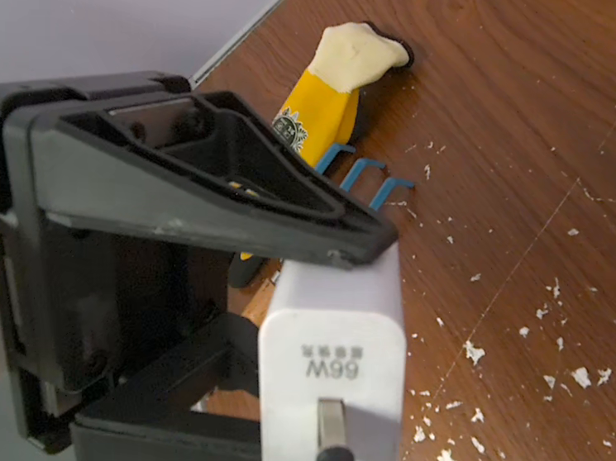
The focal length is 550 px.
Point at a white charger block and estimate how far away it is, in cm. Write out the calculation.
Pixel: (330, 346)
Edges: (260, 384), (404, 380)
Apparent span = √((404 − 260)² + (384 − 380)²) = 144 px
Physical span ≈ 2.9 cm
Distance from the camera = focal length × physical span ÷ apparent span = 550 × 2.9 ÷ 144 = 11.1 cm
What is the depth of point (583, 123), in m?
0.356
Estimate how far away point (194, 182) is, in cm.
13.0
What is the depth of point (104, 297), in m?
0.156
